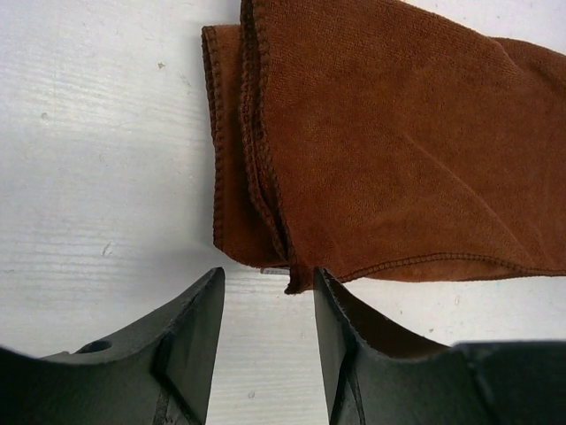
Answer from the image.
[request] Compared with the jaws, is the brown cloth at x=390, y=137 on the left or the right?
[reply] right
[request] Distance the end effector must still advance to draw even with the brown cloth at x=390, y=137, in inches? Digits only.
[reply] 3.2
